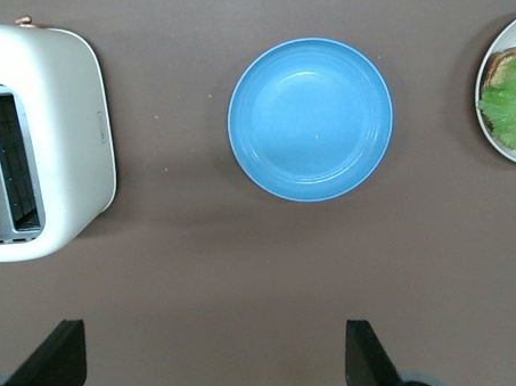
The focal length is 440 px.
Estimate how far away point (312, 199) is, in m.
0.556
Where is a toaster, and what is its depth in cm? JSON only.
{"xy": [27, 80], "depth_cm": 38.7}
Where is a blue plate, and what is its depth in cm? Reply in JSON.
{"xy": [311, 111], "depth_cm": 54.6}
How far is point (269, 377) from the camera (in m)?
0.641
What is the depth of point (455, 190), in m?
0.575
